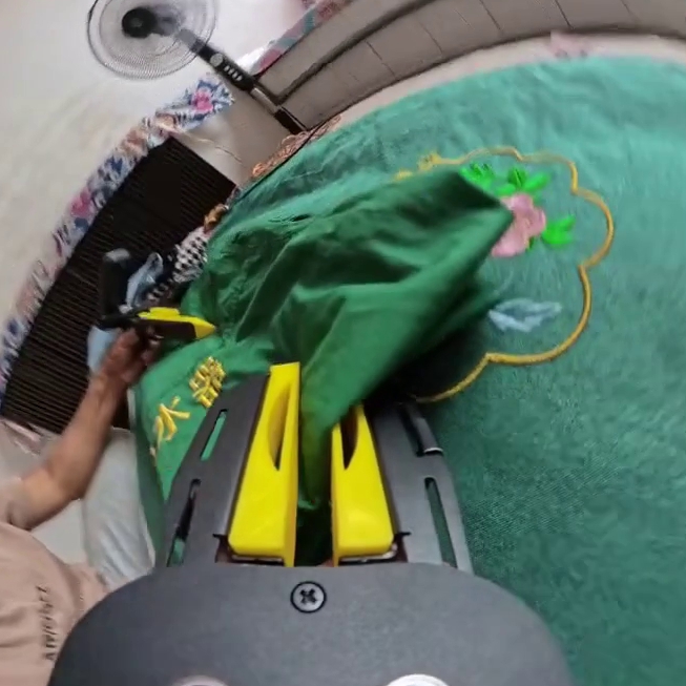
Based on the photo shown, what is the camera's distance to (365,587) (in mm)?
42

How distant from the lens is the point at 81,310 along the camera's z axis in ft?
3.554

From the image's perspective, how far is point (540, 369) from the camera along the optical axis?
0.171m

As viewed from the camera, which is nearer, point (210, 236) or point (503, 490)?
point (503, 490)

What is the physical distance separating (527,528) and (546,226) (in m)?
0.229

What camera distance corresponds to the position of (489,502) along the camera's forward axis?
152 mm

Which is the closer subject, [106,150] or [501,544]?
[501,544]

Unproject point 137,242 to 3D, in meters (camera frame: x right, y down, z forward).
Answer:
(-0.998, -0.524, 1.212)

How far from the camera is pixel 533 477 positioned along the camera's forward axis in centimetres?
14.3

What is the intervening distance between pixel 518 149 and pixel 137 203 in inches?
62.02

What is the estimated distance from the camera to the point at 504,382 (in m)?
0.184

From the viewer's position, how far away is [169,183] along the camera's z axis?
1254mm

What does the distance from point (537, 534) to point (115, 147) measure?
6.126 ft

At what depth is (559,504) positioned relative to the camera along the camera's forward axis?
0.124 metres

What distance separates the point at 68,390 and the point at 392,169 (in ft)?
5.486

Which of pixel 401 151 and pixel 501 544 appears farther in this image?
pixel 401 151

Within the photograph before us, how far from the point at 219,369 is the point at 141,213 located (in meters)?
1.372

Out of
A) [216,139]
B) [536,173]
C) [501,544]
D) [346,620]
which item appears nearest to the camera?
[346,620]

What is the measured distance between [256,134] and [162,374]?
1.813 metres

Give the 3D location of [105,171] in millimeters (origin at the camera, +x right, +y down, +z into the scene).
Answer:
(-1119, -872, 1029)

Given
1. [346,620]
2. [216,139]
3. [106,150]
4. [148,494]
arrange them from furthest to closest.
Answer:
[216,139] > [106,150] > [148,494] > [346,620]

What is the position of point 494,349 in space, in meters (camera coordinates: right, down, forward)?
(0.109, 0.003, 0.201)

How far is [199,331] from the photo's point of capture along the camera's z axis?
0.451m
